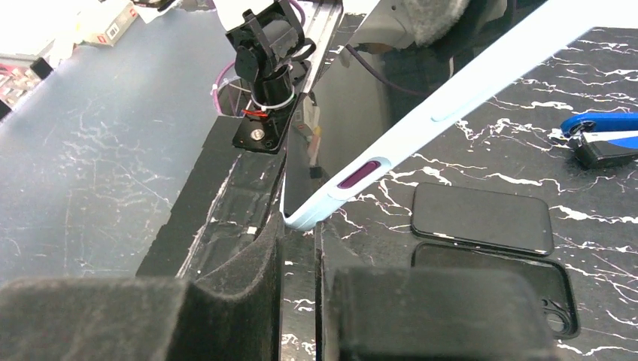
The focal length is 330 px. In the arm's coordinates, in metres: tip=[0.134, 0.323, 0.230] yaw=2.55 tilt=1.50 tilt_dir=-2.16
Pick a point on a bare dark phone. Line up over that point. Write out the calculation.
Bare dark phone: pixel (493, 219)
Going straight down, the gripper lands at: (302, 222)
Error right in the image ≈ 0.191 m
Error up in the image ≈ 0.103 m
Image right, in the arm's axes = (cos(yaw), sin(yaw)) = (cos(2.55), sin(2.55)) = (-0.830, 0.558)
Image up, in the arm's axes = (-sin(yaw), cos(yaw)) = (-0.558, -0.830)
Move = error right × image right + error up × image up = 0.191 × (-0.830, 0.558) + 0.103 × (-0.558, -0.830) = (-0.216, 0.021) m
New position = tip + move = (0.134, 0.323) + (-0.216, 0.021) = (-0.082, 0.344) m
Distance to move = √((-0.216)² + 0.021²) = 0.217 m
Lined up already (within 0.02 m)? 0.217 ≥ 0.02, so no
